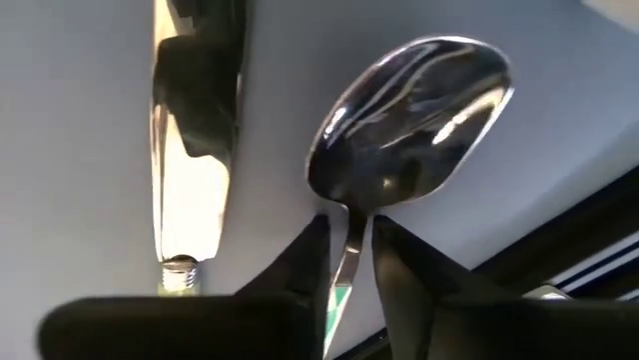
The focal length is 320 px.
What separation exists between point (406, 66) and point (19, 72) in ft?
0.28

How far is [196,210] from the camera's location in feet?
0.31

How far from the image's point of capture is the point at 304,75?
76 millimetres

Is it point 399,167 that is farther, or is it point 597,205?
point 597,205

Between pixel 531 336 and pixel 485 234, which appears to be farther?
pixel 485 234

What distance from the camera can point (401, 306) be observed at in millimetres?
81

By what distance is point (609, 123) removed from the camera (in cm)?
9.9

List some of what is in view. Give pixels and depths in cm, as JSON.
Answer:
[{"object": "shiny silver spoon", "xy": [411, 119], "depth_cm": 8.3}, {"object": "silver knife blade", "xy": [192, 150], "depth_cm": 8.2}]

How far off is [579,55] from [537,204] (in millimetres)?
56

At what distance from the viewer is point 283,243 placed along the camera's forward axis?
0.373 feet

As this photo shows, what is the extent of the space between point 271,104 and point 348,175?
0.095ft

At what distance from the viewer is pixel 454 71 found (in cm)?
7.7

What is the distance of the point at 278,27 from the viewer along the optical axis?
0.224 feet

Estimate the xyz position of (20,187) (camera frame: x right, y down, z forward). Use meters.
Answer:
(-0.080, 0.002, 0.086)

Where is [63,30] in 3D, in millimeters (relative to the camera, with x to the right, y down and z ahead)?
(-52, -30, 65)

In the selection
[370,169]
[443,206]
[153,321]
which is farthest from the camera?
[443,206]

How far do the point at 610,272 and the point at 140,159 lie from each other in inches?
7.22

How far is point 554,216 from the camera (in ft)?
0.41
